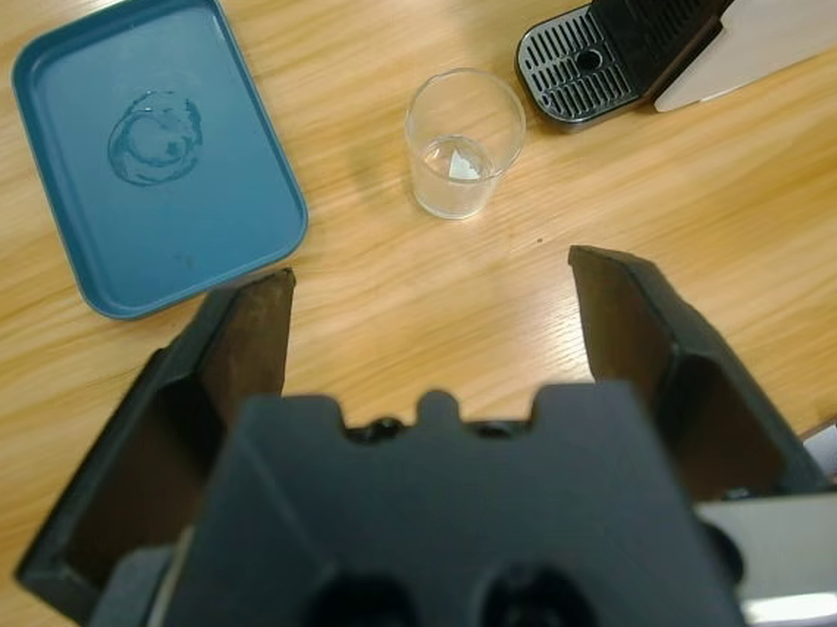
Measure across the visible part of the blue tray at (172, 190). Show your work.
Real size ~ 17.4 cm
Edge pixels: (47, 193), (262, 105)
Size in pixels = sqrt((262 - 47)**2 + (193 - 105)**2) = 232 px
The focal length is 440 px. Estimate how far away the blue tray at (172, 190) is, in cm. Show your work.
Distance = focal length * real size / size in pixels = 440 * 17.4 / 232 = 33.0 cm
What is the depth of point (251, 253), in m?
0.327
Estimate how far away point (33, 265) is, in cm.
32.4
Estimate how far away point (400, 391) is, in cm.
32.2
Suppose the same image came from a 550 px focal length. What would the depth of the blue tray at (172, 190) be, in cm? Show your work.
Distance = focal length * real size / size in pixels = 550 * 17.4 / 232 = 41.2 cm
